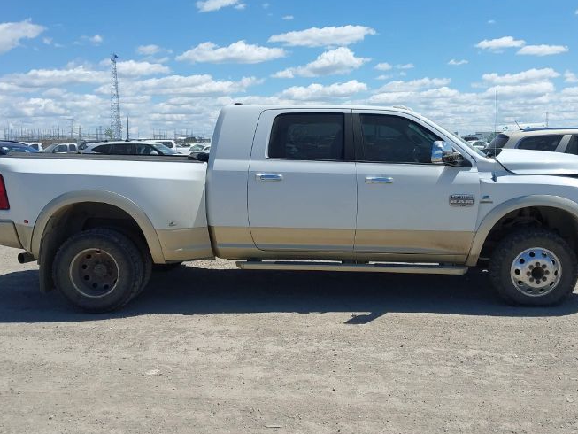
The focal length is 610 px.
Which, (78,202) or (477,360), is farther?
(78,202)

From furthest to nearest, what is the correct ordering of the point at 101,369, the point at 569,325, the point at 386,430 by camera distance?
the point at 569,325 → the point at 101,369 → the point at 386,430

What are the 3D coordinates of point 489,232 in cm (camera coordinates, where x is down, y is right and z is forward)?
(16, 210, 626)

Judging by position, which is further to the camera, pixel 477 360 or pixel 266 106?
pixel 266 106

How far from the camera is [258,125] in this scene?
6286mm

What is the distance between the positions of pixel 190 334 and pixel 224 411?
1.63 m

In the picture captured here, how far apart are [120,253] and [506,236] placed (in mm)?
3887

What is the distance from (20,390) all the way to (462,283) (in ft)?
16.2

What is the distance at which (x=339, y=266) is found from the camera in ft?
20.1

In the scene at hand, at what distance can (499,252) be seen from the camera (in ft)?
19.9

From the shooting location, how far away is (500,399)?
160 inches

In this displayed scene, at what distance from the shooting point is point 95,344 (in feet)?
17.4

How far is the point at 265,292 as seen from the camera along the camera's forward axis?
22.7 feet

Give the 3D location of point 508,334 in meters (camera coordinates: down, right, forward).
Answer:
(1.04, 1.95, 5.34)

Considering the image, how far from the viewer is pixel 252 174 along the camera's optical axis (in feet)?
20.0

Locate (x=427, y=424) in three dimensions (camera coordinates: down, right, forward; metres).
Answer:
(1.27, 0.85, 3.71)

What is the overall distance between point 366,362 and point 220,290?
109 inches

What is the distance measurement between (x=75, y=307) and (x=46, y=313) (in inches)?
12.3

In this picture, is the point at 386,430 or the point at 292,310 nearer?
the point at 386,430

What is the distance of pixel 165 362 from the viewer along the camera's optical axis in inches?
189

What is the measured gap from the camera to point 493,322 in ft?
18.6

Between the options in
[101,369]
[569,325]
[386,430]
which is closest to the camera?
[386,430]

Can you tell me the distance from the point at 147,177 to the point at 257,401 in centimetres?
284
